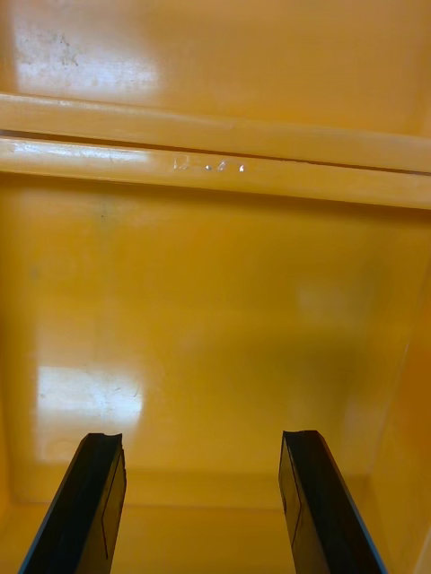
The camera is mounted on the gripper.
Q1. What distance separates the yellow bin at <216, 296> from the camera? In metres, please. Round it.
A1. 0.24

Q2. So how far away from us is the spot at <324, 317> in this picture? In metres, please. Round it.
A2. 0.25

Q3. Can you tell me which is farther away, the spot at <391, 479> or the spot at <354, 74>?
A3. spot at <391, 479>

